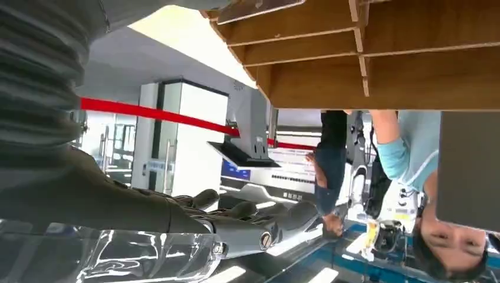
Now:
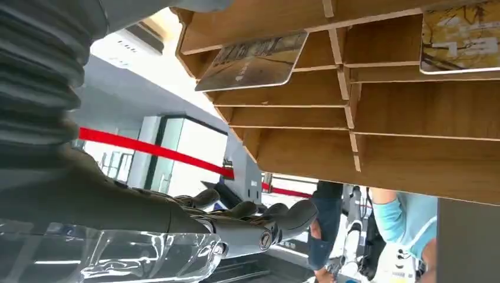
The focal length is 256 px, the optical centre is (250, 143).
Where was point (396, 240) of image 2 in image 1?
[399, 176]
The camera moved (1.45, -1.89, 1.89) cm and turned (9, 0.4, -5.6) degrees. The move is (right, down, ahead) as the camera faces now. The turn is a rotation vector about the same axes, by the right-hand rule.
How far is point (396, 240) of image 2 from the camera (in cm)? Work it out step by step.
Same point in image 1: (399, 176)
Lens distortion: small
Without the rotation = (399, 176) rotated by (-9, -0.4, 5.6) degrees = (396, 233)
Disparity in y = 233 - 240 = -7 px, too small to triangulate
Depth by eye ≈ 79.2 cm
